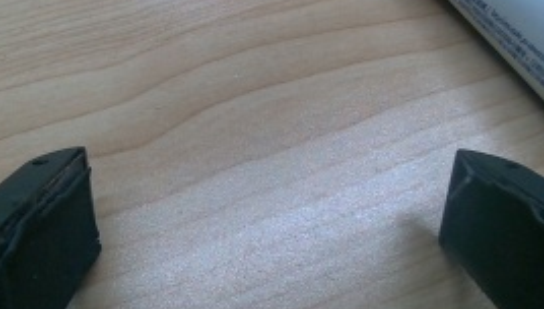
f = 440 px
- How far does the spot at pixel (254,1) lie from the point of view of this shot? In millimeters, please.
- 139 millimeters
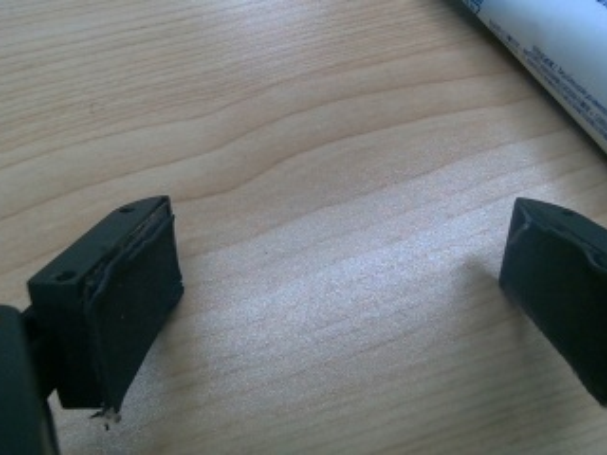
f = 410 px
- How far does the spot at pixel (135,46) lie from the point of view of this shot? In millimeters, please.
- 139 millimeters
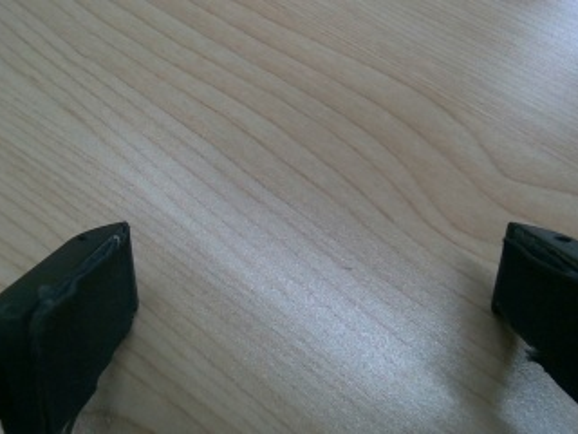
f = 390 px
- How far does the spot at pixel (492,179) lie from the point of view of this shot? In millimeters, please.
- 117 millimeters
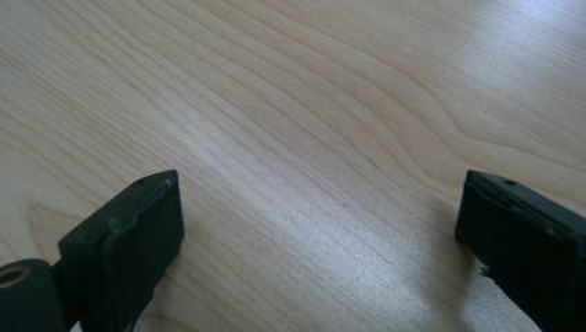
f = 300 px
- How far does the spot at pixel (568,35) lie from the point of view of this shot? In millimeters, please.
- 141 millimeters
